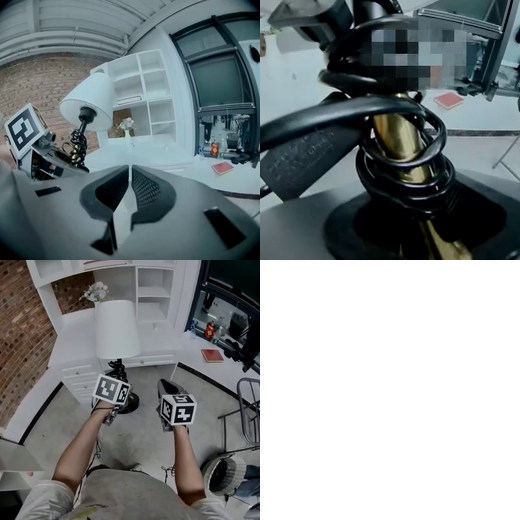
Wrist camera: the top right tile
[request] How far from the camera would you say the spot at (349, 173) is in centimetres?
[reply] 112 cm
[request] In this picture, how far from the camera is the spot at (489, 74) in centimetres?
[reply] 127 cm
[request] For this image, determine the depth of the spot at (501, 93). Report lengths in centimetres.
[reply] 133 cm
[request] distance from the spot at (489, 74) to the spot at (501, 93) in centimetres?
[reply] 28 cm
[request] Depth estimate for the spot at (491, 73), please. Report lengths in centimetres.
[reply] 124 cm
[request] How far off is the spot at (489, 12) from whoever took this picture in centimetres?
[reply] 103 cm
